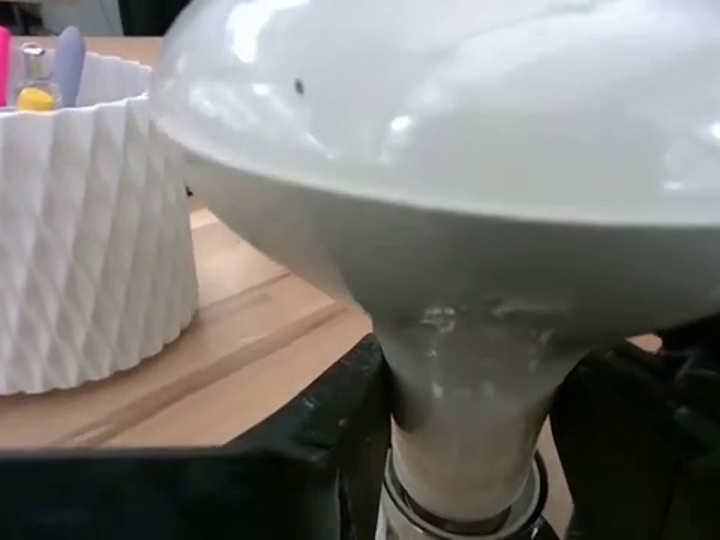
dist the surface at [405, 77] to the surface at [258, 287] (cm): 26
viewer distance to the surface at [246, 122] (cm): 6
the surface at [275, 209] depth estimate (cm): 6
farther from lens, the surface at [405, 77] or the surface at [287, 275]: surface at [287, 275]
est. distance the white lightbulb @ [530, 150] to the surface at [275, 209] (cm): 3
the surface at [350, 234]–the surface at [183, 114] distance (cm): 3
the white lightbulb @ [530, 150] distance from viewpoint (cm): 5
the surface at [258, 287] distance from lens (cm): 30
